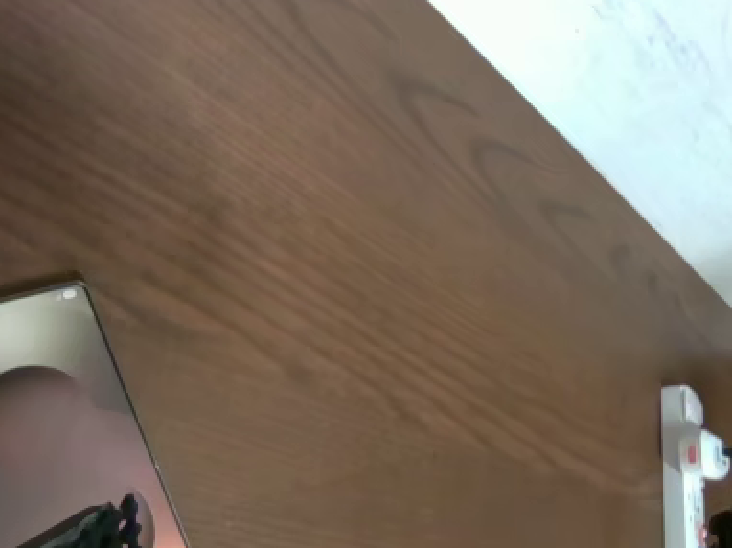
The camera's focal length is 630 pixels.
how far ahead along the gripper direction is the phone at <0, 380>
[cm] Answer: 13.9
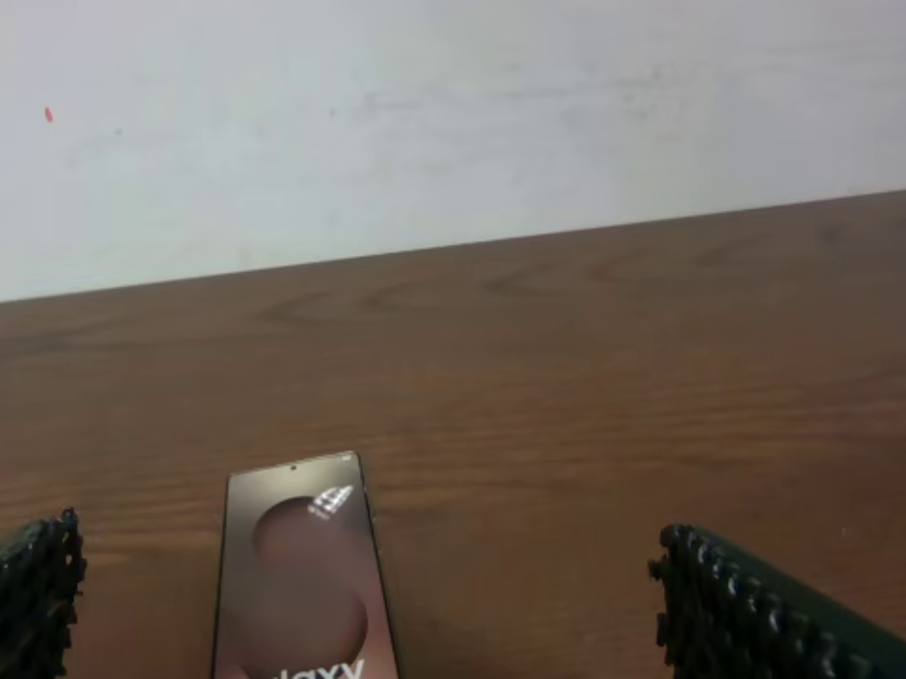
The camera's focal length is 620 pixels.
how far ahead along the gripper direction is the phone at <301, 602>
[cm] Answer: 12.8
